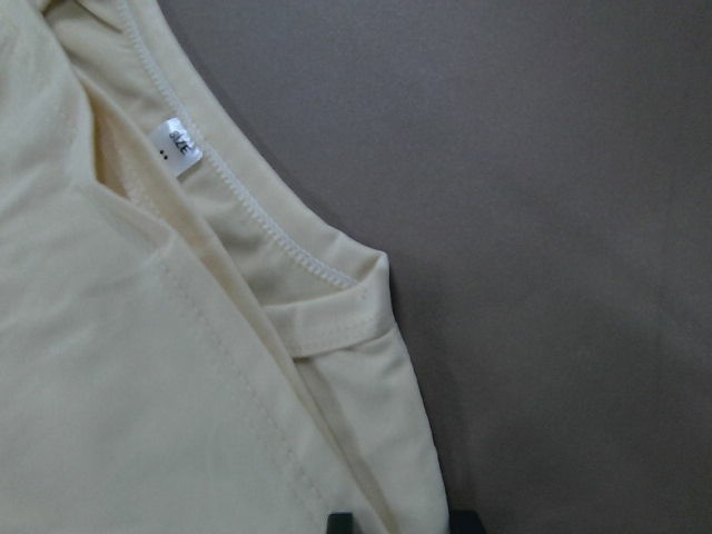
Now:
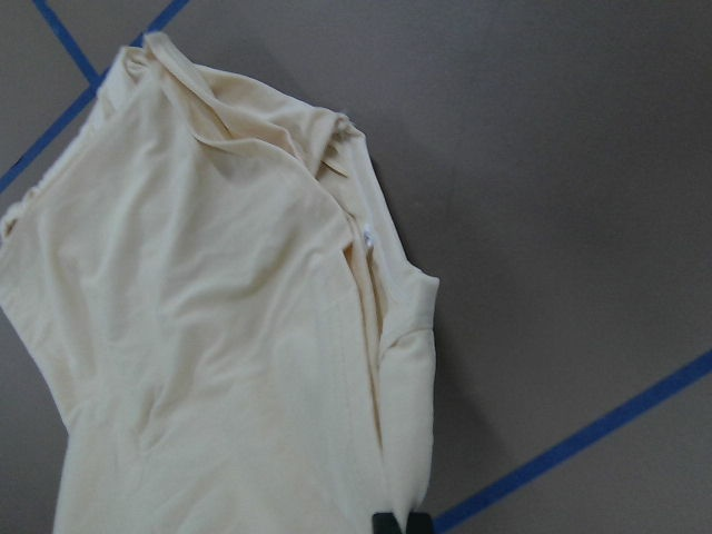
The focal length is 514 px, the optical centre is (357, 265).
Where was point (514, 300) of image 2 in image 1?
out of view
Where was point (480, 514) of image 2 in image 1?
out of view
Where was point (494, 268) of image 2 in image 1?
out of view
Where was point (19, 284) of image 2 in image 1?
out of view
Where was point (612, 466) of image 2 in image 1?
out of view
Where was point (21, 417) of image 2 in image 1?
out of view
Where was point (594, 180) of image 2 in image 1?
out of view
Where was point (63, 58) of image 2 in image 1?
out of view
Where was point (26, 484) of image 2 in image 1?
out of view
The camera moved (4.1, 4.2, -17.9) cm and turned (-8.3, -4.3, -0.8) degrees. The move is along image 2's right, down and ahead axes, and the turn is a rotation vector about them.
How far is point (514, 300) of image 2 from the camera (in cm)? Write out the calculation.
Match in image 1: out of view, so can't triangulate
Estimated depth ≈ 30.8 cm
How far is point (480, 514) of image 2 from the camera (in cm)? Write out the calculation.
Match in image 1: out of view, so can't triangulate
Estimated depth ≈ 31.4 cm
